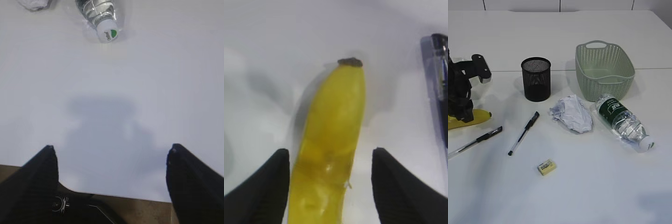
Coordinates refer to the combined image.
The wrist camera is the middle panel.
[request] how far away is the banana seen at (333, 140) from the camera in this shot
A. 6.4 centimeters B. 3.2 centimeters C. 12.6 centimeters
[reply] C
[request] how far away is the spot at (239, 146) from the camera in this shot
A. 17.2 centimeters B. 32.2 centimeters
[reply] A
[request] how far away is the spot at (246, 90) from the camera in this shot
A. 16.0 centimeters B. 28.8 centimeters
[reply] A
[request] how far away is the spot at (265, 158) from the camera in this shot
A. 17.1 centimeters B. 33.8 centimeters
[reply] A
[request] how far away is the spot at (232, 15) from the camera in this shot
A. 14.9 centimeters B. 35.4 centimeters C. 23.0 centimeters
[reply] A
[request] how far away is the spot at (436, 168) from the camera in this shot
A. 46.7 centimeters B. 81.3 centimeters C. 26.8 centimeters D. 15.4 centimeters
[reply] D
